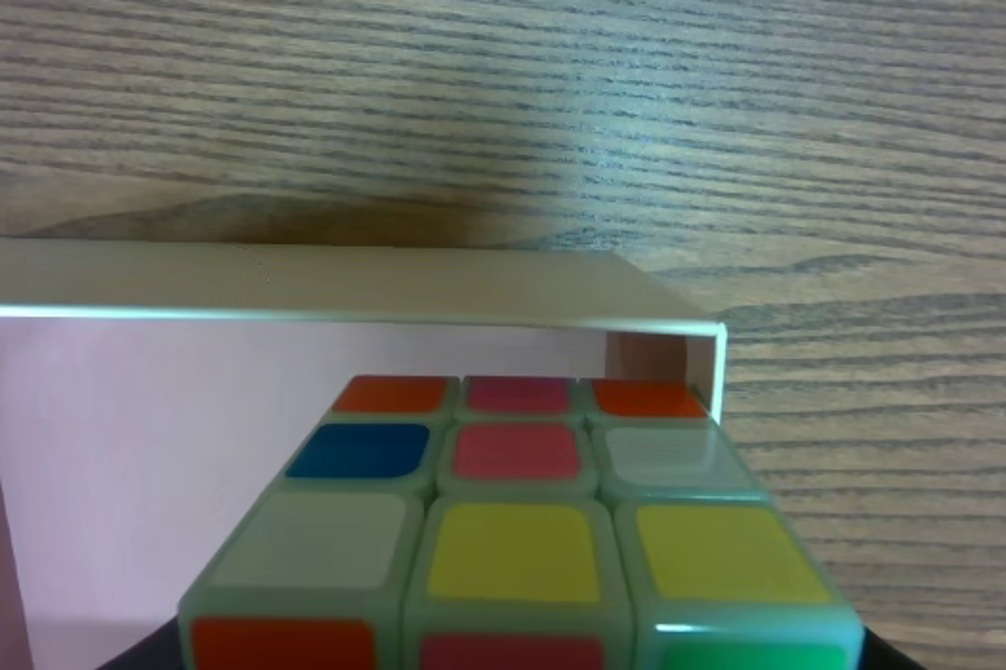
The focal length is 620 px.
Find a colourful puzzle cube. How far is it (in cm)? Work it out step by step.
Location: (293, 600)
Endpoints: (195, 582), (405, 582)
Span in the image = 405 - 195 = 210 px
Physical span ≈ 2.0 cm
Distance = focal length * physical span / span in the image = 620 * 2.0 / 210 = 5.9 cm
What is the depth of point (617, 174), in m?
0.173
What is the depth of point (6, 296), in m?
0.103
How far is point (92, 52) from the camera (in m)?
0.167
